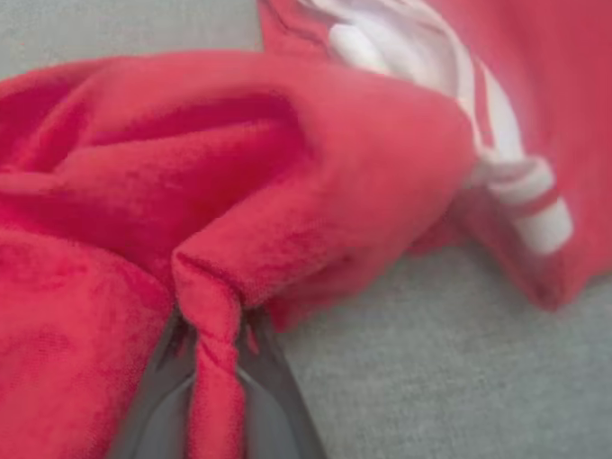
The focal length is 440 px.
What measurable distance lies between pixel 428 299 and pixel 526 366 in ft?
0.09

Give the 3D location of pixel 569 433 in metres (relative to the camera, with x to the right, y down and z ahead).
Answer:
(0.060, 0.047, 0.111)

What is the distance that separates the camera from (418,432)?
111mm

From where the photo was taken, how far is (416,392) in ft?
0.38

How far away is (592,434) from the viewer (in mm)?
111

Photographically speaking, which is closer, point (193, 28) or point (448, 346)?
point (448, 346)

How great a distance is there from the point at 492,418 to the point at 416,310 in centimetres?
3.1

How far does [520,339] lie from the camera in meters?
0.12

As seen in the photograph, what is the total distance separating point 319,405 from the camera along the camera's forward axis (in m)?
0.11

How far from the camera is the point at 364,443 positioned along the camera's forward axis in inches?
4.32

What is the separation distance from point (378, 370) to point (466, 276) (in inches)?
1.41

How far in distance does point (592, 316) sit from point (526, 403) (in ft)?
0.10

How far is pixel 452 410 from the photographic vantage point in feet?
0.37

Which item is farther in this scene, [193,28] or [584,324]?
[193,28]

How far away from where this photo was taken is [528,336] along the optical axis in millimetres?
122

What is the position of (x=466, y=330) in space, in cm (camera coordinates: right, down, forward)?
(4.1, 2.6, 12.3)

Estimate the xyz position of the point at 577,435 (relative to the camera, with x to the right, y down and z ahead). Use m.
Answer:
(0.061, 0.047, 0.111)

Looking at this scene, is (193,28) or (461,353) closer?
(461,353)

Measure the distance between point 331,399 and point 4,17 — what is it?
0.28 metres

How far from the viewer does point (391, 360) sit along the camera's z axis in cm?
12.0
